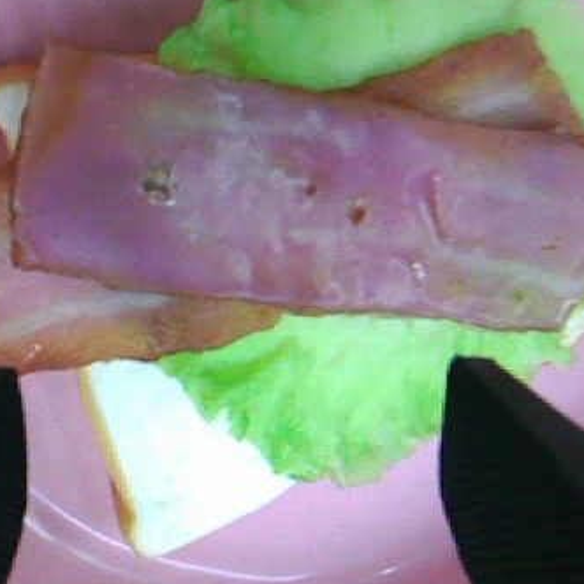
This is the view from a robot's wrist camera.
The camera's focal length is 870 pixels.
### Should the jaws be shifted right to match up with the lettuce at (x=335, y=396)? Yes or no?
Yes

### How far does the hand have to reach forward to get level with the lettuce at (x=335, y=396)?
Approx. 6.0 centimetres

